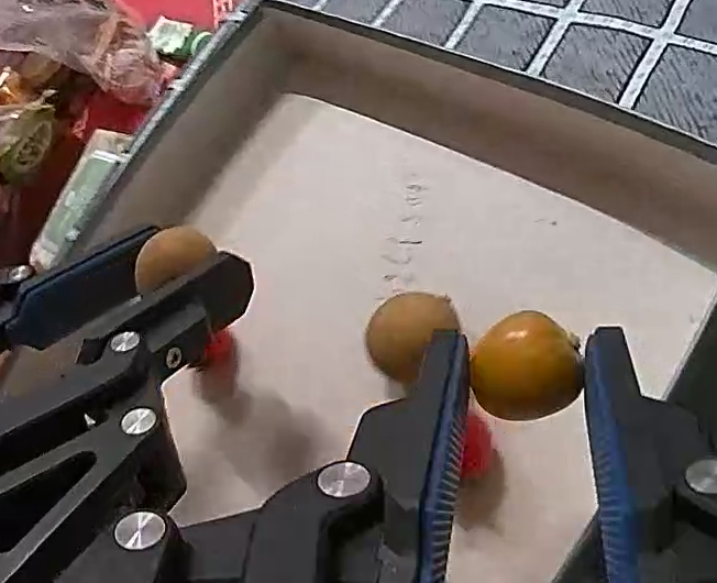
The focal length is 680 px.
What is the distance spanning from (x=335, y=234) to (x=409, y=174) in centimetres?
3.3

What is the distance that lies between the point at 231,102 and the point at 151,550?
0.223 meters

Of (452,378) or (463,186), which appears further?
(463,186)

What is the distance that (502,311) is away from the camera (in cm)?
19.4

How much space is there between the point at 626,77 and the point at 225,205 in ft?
0.519

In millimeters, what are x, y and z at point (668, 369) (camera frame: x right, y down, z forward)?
(81, 23, 166)

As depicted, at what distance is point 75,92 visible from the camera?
671mm

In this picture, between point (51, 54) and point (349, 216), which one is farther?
point (51, 54)

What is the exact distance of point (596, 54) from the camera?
21.4 centimetres

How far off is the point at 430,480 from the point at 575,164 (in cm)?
13.6

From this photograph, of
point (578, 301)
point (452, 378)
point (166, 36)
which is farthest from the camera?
point (166, 36)

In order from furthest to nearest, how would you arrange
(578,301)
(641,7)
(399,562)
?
1. (641,7)
2. (578,301)
3. (399,562)

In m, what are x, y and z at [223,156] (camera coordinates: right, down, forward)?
(-0.057, -0.054, 0.275)

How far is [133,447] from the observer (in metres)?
0.117

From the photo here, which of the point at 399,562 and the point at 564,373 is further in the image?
the point at 564,373

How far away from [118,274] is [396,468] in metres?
0.126

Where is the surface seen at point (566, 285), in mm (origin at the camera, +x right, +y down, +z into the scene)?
(59, -1, 188)

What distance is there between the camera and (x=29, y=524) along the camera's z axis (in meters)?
0.113

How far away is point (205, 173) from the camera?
10.77 inches

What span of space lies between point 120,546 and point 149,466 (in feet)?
0.149

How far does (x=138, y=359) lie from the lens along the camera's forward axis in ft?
0.466

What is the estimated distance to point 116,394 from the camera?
136mm

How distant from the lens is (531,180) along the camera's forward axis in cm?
20.5
